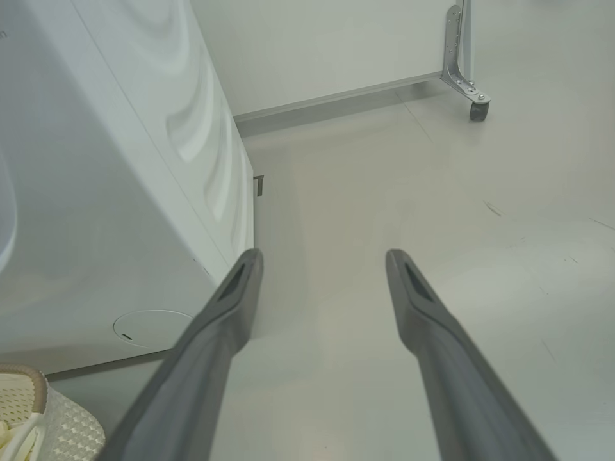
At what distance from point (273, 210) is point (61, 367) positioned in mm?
485

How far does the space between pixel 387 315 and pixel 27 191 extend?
0.453 m

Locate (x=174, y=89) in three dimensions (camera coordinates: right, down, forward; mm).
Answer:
(-168, -177, 411)

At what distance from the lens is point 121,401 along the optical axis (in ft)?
1.486

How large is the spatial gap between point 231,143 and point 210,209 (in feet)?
0.919

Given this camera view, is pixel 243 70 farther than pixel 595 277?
Yes

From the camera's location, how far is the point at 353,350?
0.451m

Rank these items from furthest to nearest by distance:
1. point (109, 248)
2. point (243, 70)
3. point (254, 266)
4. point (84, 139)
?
point (243, 70)
point (109, 248)
point (84, 139)
point (254, 266)

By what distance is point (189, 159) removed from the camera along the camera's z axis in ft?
1.316

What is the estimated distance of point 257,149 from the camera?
3.244ft

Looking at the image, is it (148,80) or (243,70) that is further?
(243,70)

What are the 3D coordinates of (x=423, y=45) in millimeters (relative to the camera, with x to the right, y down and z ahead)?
(313, -501, 882)

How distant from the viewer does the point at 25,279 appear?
0.328 metres

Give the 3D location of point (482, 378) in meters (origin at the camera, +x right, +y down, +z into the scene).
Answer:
(0.036, 0.031, 0.062)

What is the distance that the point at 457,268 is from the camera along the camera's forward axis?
0.518 metres

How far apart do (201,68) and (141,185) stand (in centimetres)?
39.2

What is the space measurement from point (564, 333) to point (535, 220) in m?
0.229

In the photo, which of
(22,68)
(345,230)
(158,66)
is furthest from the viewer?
(345,230)

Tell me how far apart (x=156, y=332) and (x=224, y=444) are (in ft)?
0.582

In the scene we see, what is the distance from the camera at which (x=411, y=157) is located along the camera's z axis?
2.574 ft

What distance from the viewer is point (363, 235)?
24.47 inches

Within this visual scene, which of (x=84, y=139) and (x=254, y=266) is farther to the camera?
(x=84, y=139)

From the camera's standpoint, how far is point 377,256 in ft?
1.884
